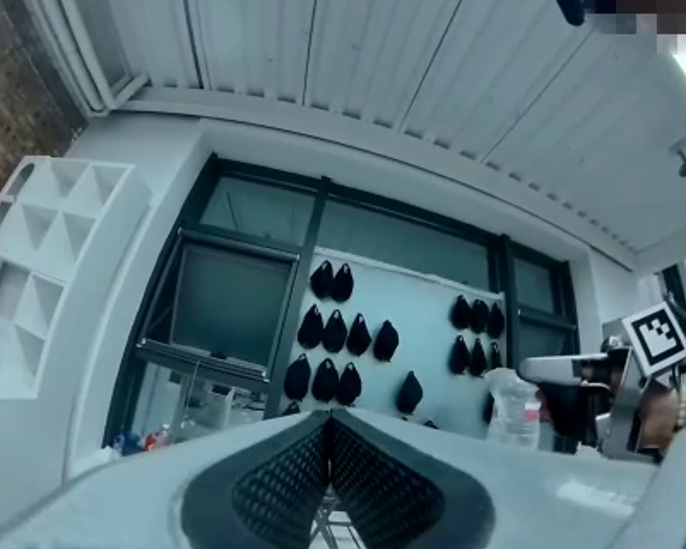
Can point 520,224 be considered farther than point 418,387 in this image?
Yes

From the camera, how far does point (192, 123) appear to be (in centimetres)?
160.0

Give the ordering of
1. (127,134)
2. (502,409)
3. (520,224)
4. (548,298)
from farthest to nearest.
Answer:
(548,298) → (520,224) → (127,134) → (502,409)

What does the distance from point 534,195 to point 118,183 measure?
9.823ft

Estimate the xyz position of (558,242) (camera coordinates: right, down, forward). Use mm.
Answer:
(2099, -327, 2120)

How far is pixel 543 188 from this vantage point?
1969 millimetres

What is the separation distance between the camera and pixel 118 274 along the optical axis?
43.92 inches

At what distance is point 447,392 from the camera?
5.451 ft

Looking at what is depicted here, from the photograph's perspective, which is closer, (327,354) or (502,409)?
(502,409)

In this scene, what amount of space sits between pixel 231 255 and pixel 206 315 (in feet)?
1.50

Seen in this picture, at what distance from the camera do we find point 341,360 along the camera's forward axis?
62.93 inches

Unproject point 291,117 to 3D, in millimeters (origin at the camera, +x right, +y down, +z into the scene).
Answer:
(-360, -1139, 1685)

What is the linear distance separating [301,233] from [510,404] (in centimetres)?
176.5

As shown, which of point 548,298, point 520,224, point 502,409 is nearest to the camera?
point 502,409

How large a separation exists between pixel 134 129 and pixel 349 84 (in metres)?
1.64

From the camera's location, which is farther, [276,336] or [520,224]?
[520,224]

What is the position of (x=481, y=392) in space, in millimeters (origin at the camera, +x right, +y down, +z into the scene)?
(1043, 875, 1709)

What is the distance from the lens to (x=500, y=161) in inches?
72.54

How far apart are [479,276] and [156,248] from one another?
252.9cm

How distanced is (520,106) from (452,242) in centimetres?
121.4

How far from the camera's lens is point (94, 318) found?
0.95 meters

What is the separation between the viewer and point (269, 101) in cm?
166.4

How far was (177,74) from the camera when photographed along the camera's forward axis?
1.45 m
